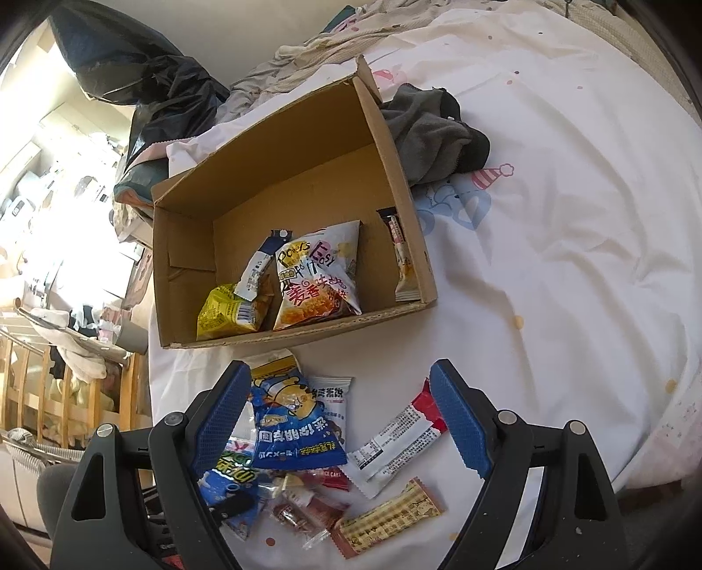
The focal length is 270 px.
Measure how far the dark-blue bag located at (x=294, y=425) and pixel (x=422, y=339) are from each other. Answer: Estimated: 125 mm.
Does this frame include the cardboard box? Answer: yep
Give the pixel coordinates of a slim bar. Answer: (x=401, y=254)
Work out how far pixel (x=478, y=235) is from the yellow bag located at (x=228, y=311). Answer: I get 253 mm.
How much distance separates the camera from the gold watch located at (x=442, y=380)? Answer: I don't see any gold watch in this image.
